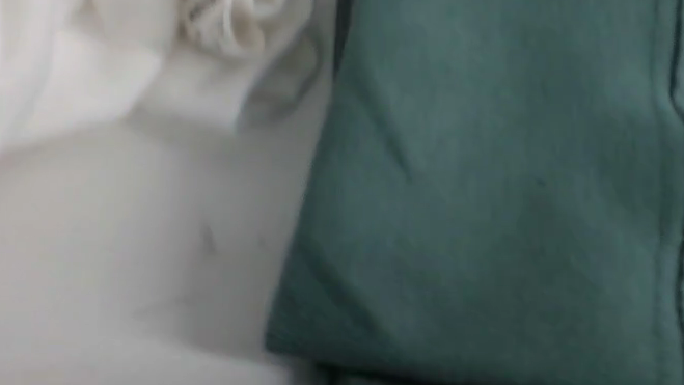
A string stretched from pixel (x=293, y=357) to pixel (x=613, y=230) would measure 5cm.
Measured from the camera, pixel (x=60, y=190) is 14cm away.
The distance from the camera to pixel (x=135, y=281) is 14cm.
Along the camera's viewing axis, pixel (x=50, y=284) is 14cm out.
The image puts pixel (x=613, y=230) at a depth of 13cm.
In this image, the depth of pixel (x=470, y=40) is roughly 14cm.
The segment joining pixel (x=60, y=190) and pixel (x=135, y=281) has a length of 2cm.
Pixel (x=193, y=269) lies at roughly 14cm from the camera.
